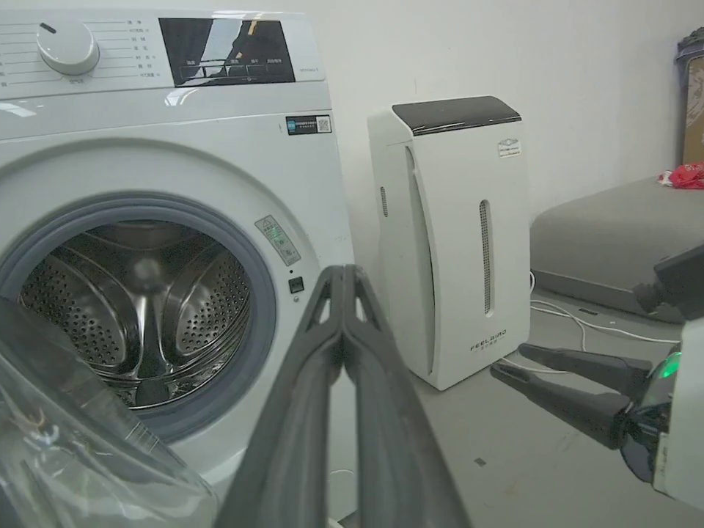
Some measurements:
Q: please estimate depth for the point at 292,298
A. 0.54m
B. 0.30m
A: A
Q: depth check: the point at 303,158 beyond the point at 444,221?
A. Yes
B. No
A: B
Q: camera to the point at 218,156 distance pls
A. 0.20m
B. 0.44m
A: B
Q: From this vantage point, how far off is the point at 215,182?
A. 0.46m
B. 0.29m
A: A
Q: how far the point at 303,158 from the point at 444,221
A. 0.45m
B. 0.78m
C. 1.37m
D. 2.39m
A: A
Q: Estimate the distance between the camera and the point at 299,144.
A. 0.48m
B. 0.09m
C. 0.16m
D. 0.28m
A: A
